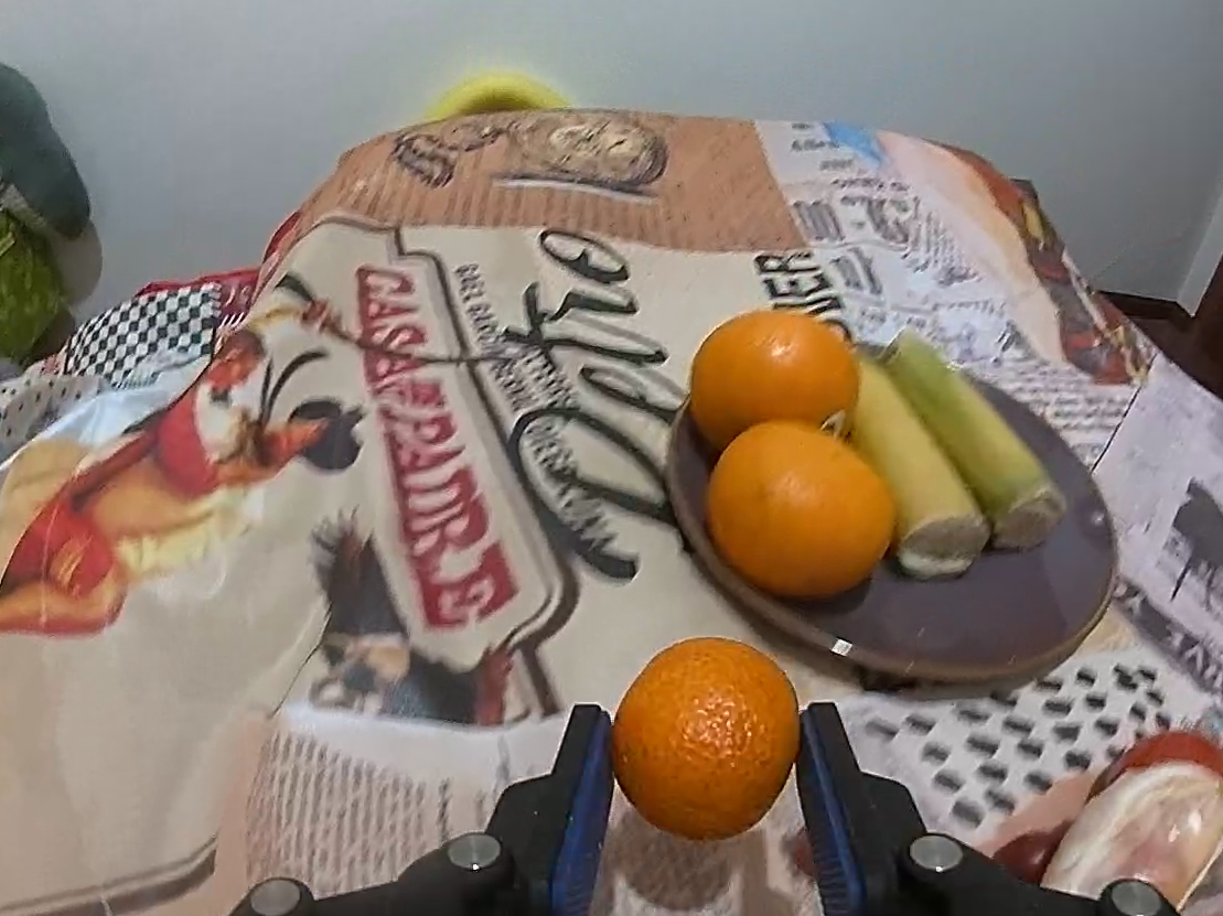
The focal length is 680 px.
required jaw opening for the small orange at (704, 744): 31 mm
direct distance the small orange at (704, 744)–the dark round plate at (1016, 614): 178 mm
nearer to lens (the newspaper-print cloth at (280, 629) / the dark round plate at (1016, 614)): the newspaper-print cloth
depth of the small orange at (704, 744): 106 mm
